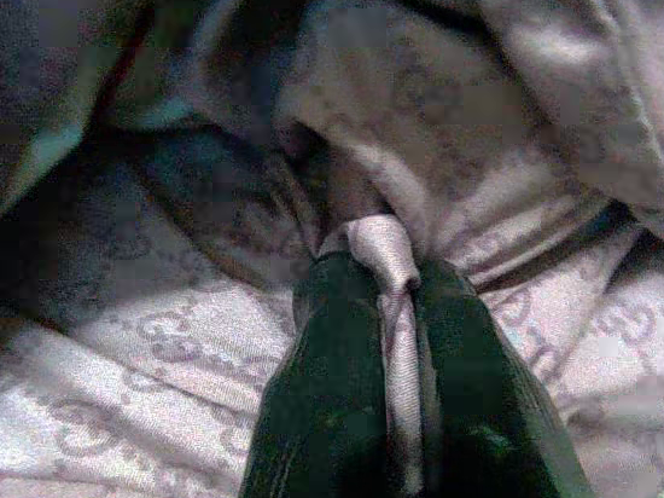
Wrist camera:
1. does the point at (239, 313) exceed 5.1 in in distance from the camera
no
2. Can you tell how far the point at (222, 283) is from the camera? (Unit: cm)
about 10.0 cm
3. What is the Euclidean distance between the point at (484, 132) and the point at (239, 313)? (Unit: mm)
about 57 mm
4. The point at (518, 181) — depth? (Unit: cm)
about 8.6 cm
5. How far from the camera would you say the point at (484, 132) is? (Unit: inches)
about 3.2 in
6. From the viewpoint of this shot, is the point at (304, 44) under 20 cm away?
yes
